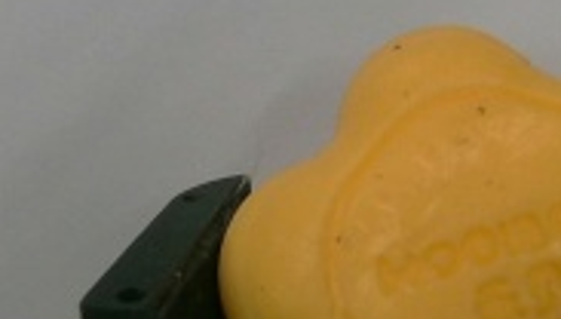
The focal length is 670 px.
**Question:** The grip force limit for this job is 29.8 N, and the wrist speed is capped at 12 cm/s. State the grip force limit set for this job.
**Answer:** 29.8 N

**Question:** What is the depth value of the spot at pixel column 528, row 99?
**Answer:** 6.8cm

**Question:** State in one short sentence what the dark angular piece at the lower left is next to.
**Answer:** It is next to the left side of the yellow-orange lobed object.

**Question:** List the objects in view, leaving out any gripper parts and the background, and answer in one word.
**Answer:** Soap

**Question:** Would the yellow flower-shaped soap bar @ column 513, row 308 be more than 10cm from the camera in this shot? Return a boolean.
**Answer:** False

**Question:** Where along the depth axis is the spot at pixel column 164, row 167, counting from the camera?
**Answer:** 11.9cm

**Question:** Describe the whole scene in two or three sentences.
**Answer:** A yellow-orange, rounded, lobed object that looks like a soap bar with raised lettering fills much of the right side. A dark, angular piece, probably a gripper finger, sits at the lower left. The background is plain grey.

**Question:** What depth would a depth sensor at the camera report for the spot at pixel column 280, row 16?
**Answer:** 12.5cm

